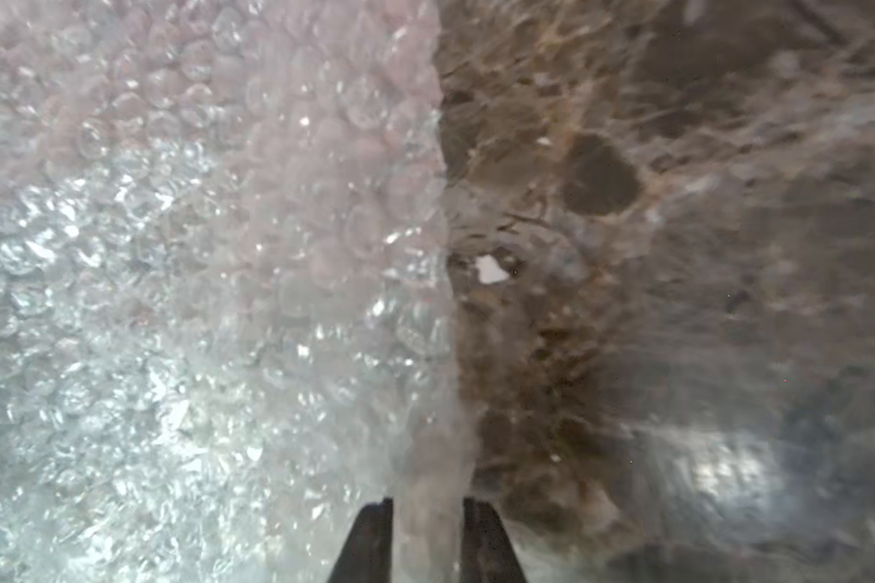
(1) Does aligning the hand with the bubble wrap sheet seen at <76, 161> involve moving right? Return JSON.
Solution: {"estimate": false}
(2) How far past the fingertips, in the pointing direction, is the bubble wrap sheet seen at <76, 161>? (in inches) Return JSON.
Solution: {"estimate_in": 2.7}
